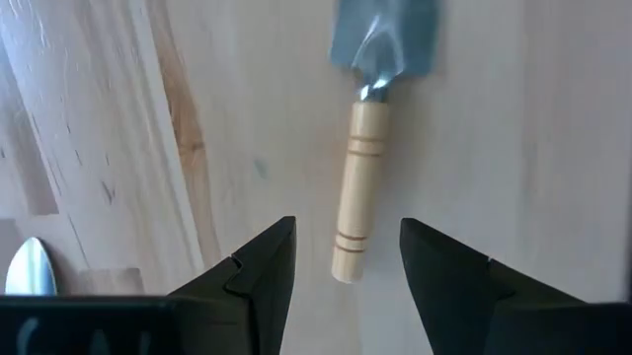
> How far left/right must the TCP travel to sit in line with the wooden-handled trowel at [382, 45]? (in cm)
2.0 right
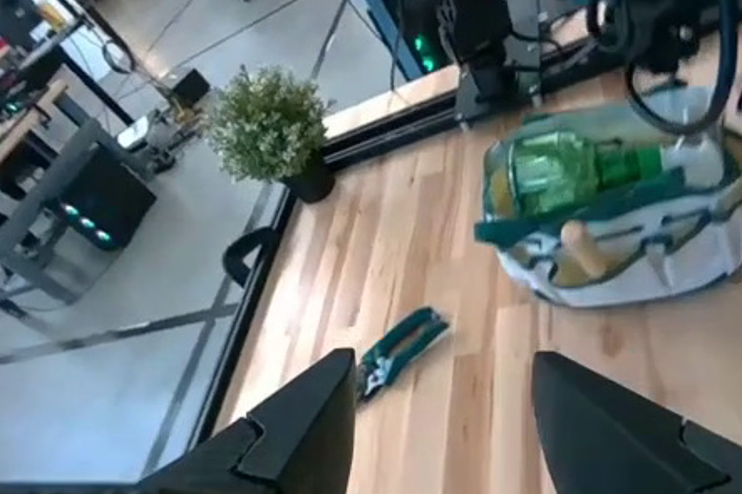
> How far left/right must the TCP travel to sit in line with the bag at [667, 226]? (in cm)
18.9 right
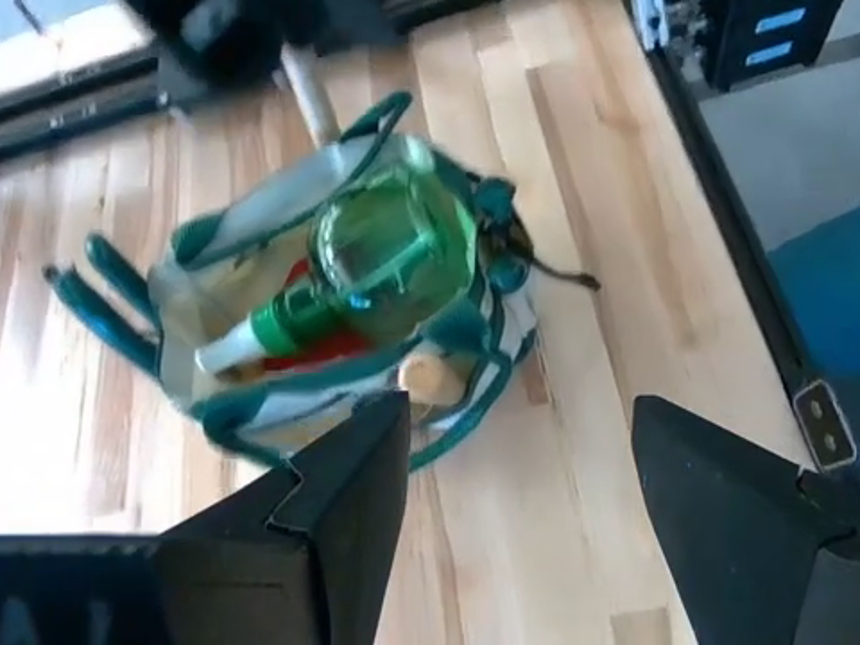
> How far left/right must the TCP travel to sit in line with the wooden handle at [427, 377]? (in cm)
2.9 left
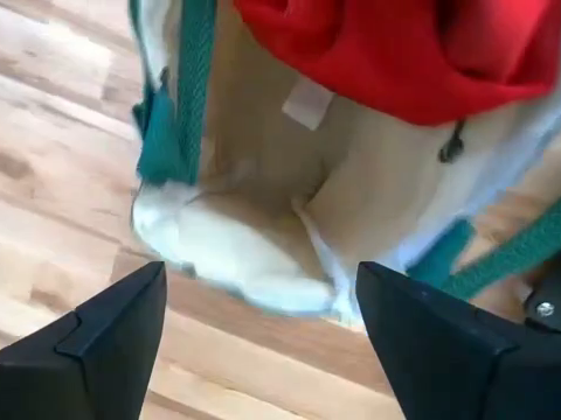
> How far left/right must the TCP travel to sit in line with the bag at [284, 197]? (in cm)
2.6 right
